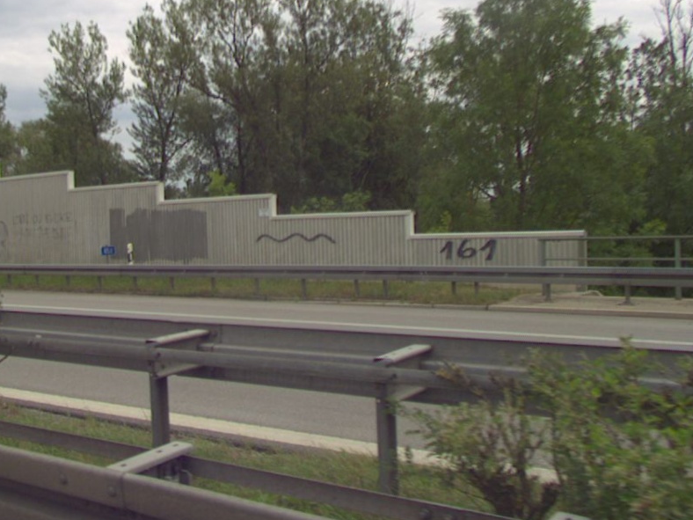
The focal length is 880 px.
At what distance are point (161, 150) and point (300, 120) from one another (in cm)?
1284

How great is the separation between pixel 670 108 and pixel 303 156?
19676 millimetres

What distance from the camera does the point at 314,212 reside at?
86.3 ft

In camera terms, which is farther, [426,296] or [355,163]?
[355,163]

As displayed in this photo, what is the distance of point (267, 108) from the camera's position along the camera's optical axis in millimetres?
51095

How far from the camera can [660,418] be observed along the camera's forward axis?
3010 millimetres

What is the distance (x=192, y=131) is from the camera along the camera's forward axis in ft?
175

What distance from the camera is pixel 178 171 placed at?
54.2 metres

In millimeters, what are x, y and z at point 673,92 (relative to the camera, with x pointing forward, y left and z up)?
(35534, -11781, 6065)

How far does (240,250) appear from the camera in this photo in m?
22.9

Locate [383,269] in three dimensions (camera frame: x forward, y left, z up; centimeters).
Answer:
(1851, -71, -19)

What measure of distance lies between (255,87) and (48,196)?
81.6 ft

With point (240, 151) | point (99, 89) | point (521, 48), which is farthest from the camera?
point (99, 89)

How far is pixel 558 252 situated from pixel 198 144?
125ft

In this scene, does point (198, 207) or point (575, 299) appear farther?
point (198, 207)

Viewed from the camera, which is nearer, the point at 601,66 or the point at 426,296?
the point at 426,296

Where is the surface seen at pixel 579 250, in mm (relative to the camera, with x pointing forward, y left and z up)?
(19186, -4592, 207)

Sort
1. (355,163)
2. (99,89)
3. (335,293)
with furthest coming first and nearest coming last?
(99,89), (355,163), (335,293)

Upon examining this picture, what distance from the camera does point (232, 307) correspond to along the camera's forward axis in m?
18.1

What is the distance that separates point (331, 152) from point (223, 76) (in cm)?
743

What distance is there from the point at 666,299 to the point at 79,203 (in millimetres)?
16170

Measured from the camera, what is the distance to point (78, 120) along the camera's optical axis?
60.8 m

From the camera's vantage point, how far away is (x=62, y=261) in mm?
26127
